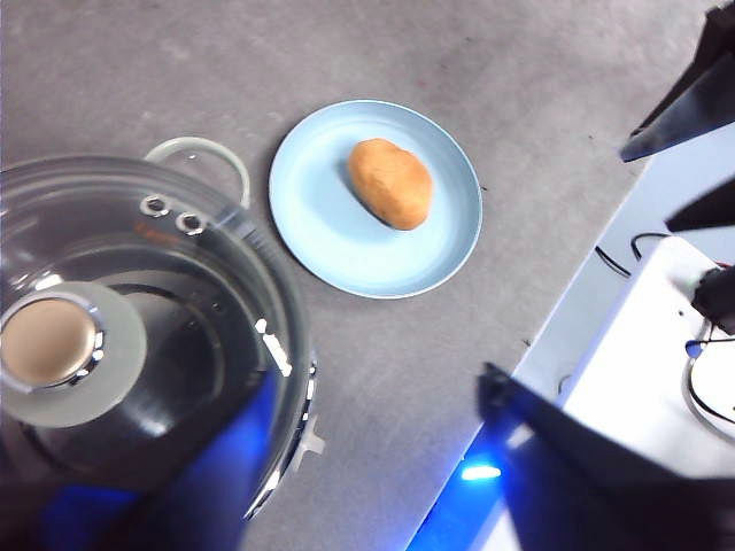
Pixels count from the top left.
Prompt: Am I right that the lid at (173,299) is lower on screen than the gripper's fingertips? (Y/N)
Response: N.

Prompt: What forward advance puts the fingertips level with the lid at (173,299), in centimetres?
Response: 24.2 centimetres or so.

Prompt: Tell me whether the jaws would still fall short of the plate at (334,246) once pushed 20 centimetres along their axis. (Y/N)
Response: Y

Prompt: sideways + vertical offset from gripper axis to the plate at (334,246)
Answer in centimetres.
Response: It's 3.8 centimetres left and 6.9 centimetres down.

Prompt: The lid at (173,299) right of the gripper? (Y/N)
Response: N

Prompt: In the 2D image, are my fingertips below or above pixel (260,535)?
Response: In the 2D image, the fingertips are above pixel (260,535).

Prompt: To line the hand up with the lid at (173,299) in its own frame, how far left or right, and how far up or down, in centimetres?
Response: It's 15.0 centimetres left and 8.0 centimetres down.

